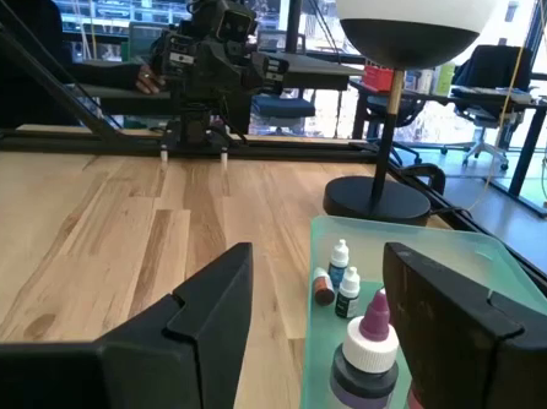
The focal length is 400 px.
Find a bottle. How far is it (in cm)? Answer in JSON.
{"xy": [347, 298], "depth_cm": 35.6}
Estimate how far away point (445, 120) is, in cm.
397.4
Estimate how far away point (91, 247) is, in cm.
42.6
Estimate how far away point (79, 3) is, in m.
3.05
